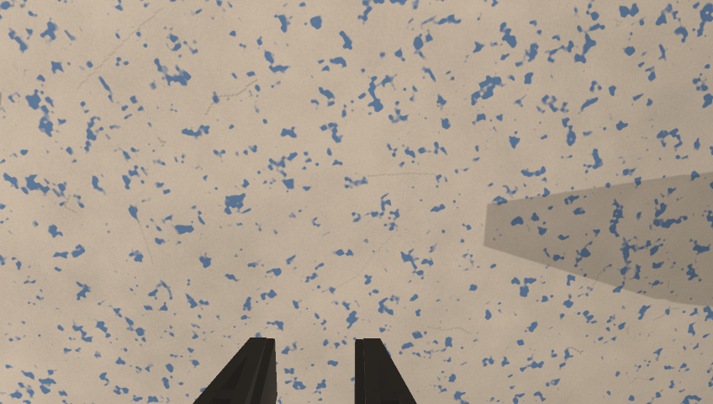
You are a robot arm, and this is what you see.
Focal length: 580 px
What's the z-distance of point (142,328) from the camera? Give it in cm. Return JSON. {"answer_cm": 24.1}
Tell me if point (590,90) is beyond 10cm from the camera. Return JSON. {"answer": true}
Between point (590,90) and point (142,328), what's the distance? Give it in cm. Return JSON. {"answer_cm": 20.3}
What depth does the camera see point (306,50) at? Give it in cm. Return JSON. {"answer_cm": 20.9}
